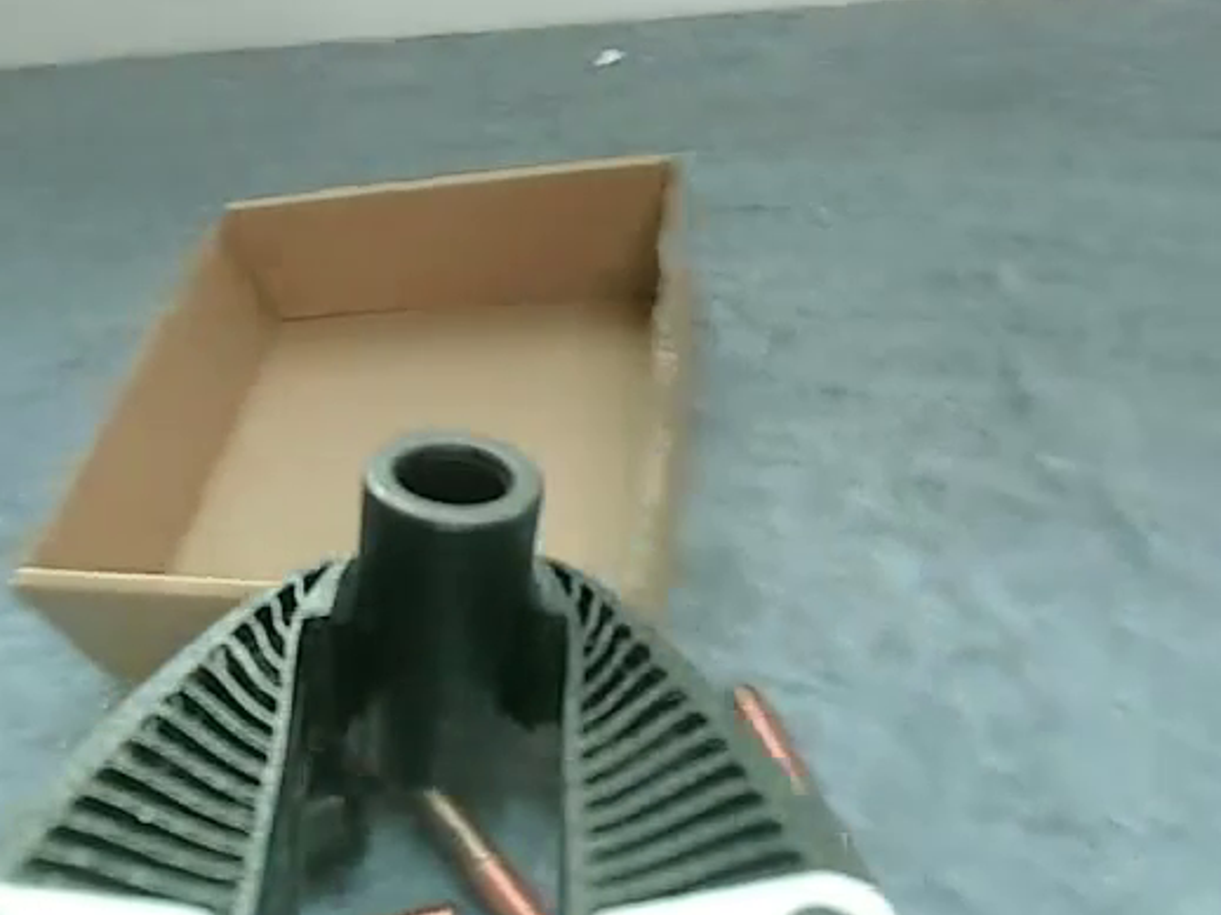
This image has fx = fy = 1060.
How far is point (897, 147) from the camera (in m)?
0.364
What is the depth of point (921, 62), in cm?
39.3
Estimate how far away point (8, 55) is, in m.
0.610
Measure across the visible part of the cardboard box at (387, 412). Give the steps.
Actual size ≈ 16.0 cm
Edge pixels: (88, 455), (680, 371)
Size in the image = √((680 - 88)² + (455 - 371)²) = 598 px
